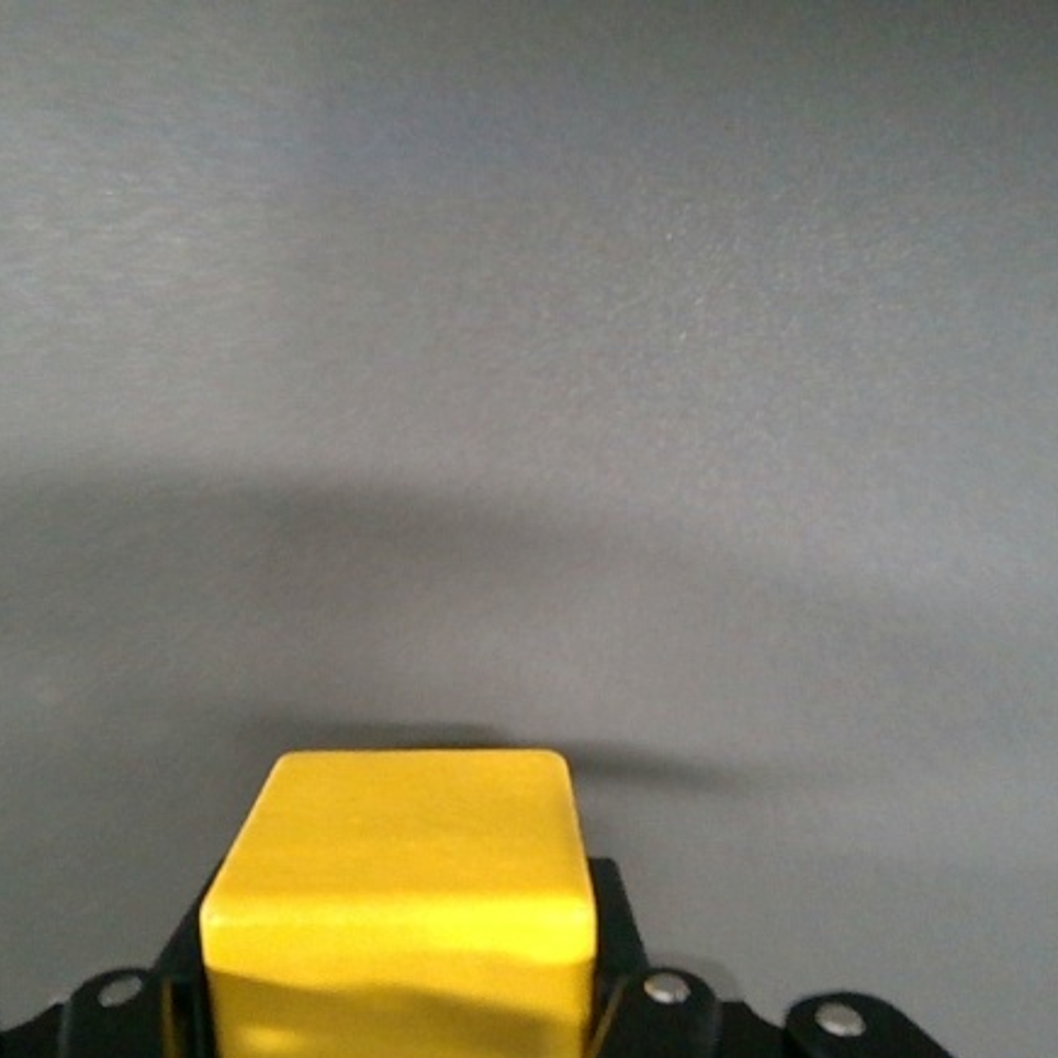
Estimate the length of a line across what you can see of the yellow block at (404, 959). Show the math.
Actual size ≈ 4.9 cm
Opposite edges: (205, 959), (592, 959)
Apparent size = 592 − 205 = 387 px
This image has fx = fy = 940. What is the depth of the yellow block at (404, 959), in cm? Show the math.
Depth = focal length × actual size ÷ apparent size = 940 × 4.9 ÷ 387 = 11.9 cm
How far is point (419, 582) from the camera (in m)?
0.186
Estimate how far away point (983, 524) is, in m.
0.183
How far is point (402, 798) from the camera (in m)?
0.148
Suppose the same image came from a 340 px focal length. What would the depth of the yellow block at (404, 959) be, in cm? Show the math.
Depth = focal length × actual size ÷ apparent size = 340 × 4.9 ÷ 387 = 4.3 cm
